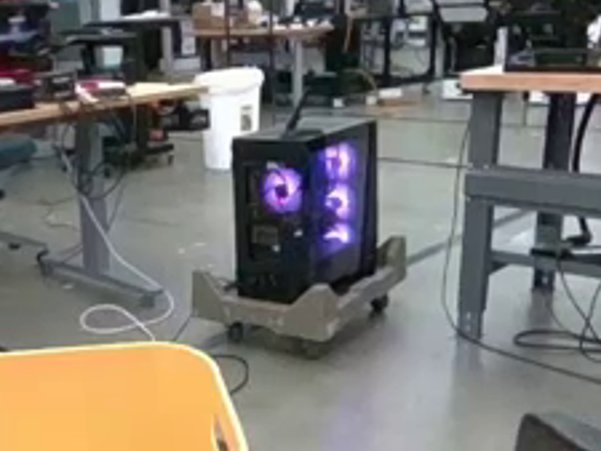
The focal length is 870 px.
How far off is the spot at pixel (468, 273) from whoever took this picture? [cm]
228.9
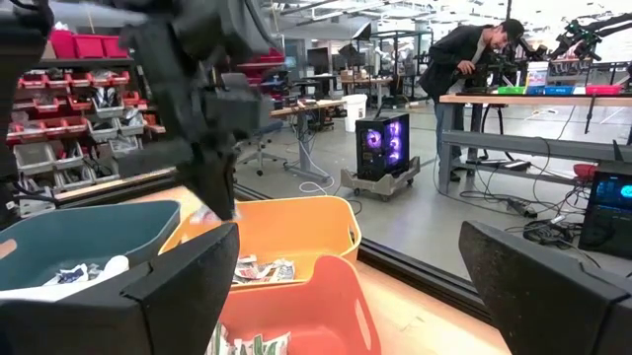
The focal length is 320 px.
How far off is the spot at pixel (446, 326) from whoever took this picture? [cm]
30.7
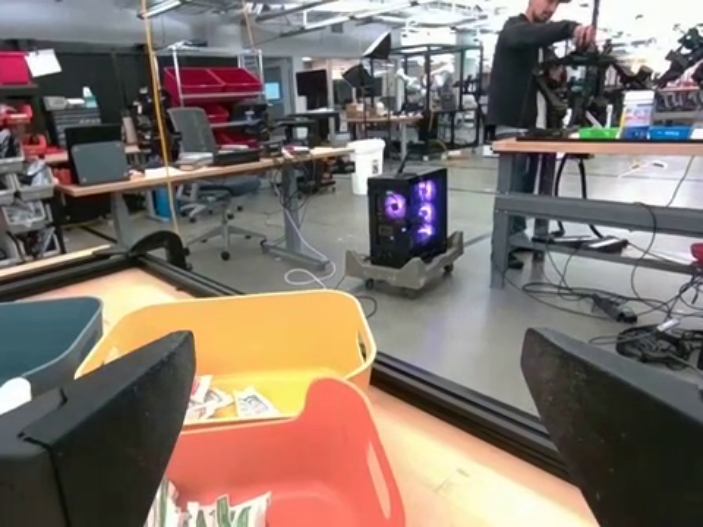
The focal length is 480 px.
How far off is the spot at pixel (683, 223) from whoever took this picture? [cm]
166.7
